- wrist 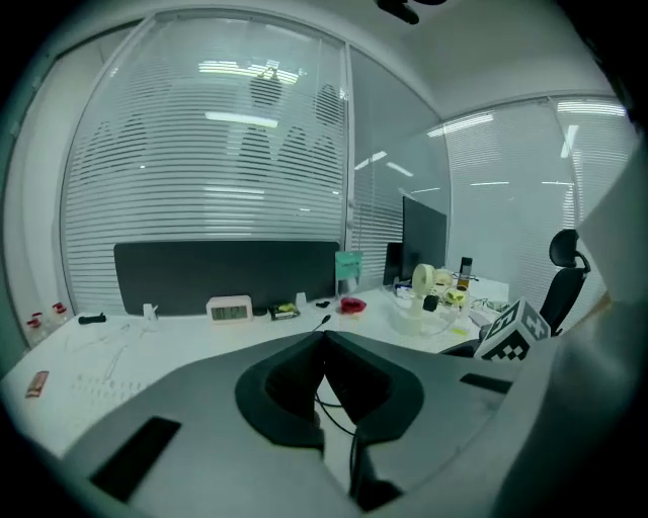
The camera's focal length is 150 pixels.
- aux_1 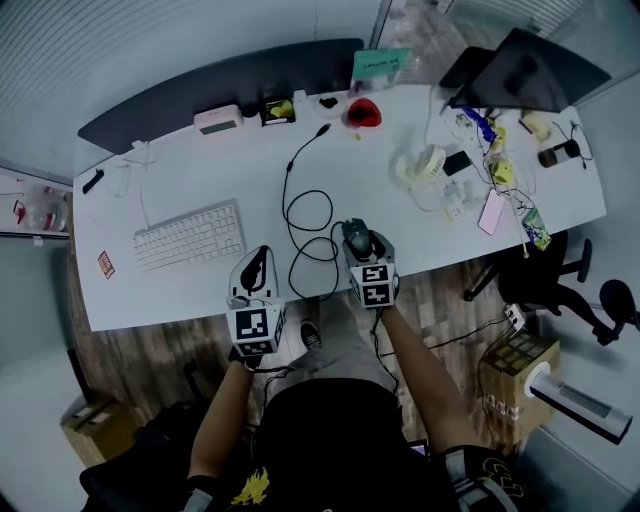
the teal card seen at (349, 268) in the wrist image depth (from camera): 67 cm
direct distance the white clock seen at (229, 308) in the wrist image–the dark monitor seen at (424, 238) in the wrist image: 97 cm
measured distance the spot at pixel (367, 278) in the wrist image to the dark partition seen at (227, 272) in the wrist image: 65 cm
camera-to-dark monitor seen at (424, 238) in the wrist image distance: 77 cm
